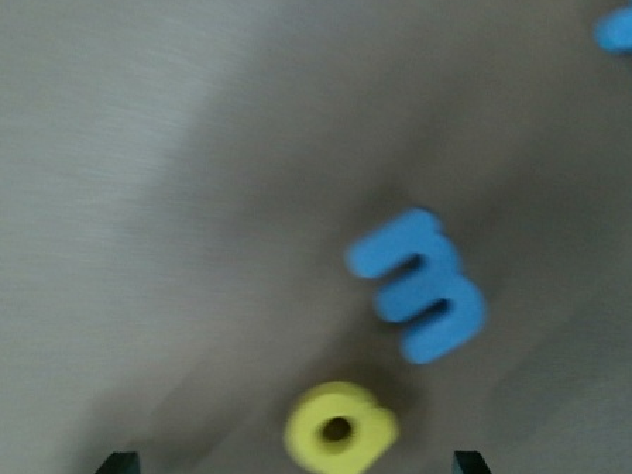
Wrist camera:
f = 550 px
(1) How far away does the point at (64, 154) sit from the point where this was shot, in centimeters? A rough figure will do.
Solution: 14 centimeters or so.
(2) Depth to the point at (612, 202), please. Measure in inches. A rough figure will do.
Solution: Estimated at 6 inches.
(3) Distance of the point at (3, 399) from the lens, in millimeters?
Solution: It's 149 millimeters away.
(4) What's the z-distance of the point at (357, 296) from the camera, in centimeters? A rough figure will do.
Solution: Maybe 15 centimeters.
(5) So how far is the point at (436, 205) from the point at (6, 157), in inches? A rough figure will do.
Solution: approx 4 inches
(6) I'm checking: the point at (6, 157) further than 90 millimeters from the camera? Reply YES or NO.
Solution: YES
